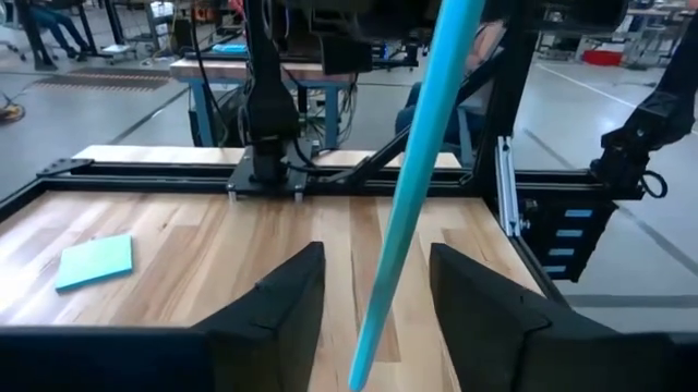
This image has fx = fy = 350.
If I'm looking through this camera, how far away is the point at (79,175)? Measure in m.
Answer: 0.590
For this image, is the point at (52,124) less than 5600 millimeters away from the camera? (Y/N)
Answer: Y
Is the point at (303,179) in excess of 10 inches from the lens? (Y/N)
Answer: Y
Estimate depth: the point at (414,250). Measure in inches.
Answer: 18.9
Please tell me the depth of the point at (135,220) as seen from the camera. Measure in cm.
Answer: 51.9
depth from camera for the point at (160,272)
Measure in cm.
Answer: 42.8
